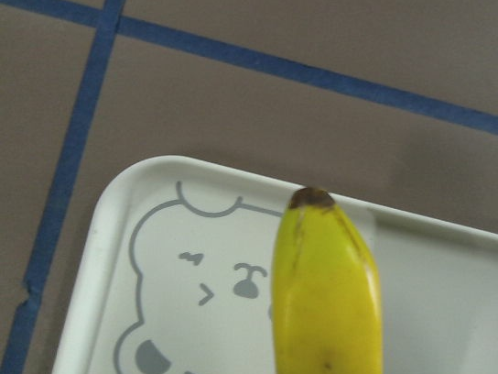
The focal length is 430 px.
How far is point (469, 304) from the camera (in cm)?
20.4
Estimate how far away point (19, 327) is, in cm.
19.0
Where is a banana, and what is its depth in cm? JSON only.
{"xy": [324, 286], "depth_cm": 12.0}
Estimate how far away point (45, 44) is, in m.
0.201
